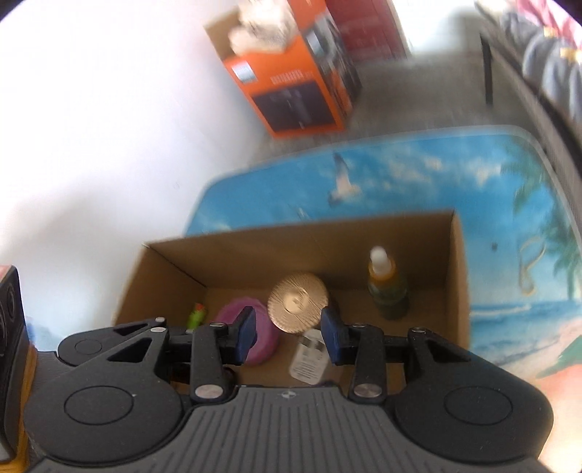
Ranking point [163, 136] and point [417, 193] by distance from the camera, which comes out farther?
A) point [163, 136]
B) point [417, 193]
A)

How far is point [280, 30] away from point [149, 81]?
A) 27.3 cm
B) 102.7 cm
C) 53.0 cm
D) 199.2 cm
C)

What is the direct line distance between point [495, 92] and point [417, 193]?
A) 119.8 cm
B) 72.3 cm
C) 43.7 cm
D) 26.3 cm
A)

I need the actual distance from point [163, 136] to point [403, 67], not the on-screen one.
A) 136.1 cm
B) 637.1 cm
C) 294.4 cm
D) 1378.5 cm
A)

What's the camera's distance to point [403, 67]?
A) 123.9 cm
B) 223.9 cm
A)

